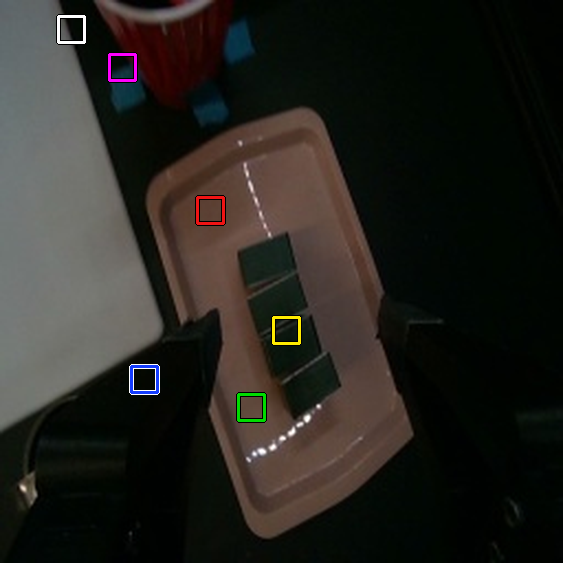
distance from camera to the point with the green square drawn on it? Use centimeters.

26.4 cm

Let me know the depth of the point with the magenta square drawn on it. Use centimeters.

28.3 cm

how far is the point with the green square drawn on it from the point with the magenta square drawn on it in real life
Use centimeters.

23.4 cm

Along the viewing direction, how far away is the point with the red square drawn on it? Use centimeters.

27.9 cm

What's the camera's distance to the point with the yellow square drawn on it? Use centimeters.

23.8 cm

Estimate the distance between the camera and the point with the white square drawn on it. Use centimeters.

28.0 cm

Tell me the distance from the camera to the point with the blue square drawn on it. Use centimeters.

9.1 cm

